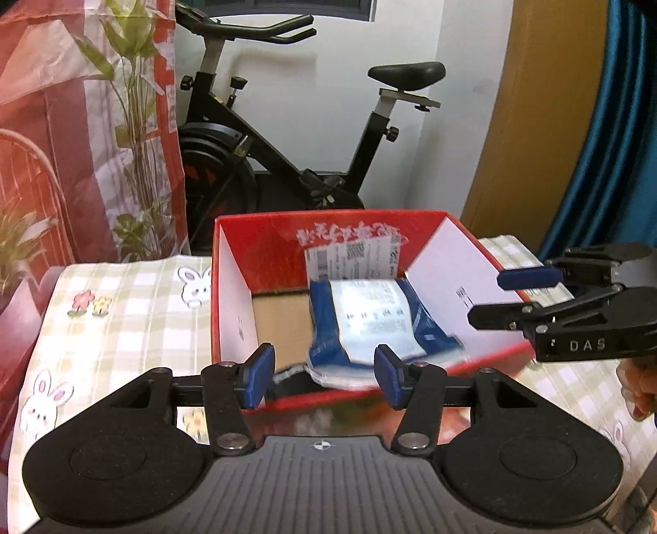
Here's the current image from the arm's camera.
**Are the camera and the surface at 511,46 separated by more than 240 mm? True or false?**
True

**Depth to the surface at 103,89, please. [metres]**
Depth: 0.409 m.

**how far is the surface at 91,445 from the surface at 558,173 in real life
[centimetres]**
Looks like 98.6 cm.

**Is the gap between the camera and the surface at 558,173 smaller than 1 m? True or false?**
True

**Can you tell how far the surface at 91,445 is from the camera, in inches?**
The surface at 91,445 sits about 1.8 in away.

